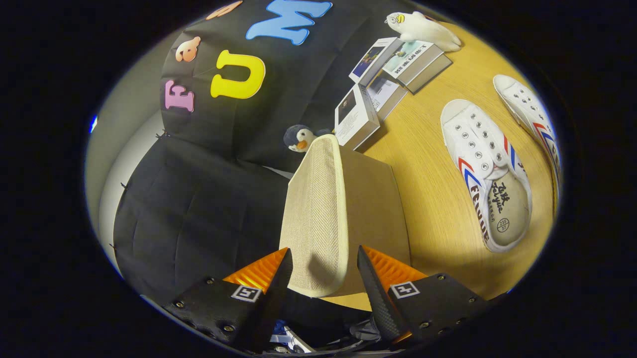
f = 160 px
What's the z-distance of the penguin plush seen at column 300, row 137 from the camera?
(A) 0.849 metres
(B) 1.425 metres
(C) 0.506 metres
(C)
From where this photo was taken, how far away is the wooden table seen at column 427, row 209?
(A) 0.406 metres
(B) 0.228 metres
(B)
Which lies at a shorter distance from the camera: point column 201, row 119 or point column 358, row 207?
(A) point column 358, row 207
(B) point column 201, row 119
(A)
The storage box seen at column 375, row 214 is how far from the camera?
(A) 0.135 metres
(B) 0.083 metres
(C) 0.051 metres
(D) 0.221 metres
(D)
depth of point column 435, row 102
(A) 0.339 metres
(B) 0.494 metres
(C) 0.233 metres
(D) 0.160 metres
(C)
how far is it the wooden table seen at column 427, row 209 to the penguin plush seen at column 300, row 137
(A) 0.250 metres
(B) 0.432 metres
(B)
